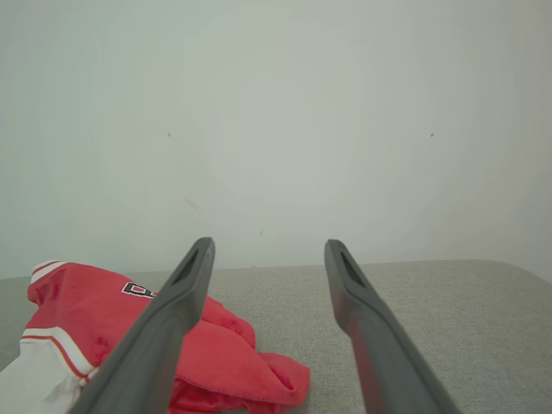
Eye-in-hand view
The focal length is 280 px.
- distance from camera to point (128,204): 0.662 metres
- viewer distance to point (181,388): 0.203 metres
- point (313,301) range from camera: 0.362 metres
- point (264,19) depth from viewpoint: 0.532 metres
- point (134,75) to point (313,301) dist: 0.565 metres
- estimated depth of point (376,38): 0.526 metres
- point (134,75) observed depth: 0.577 metres
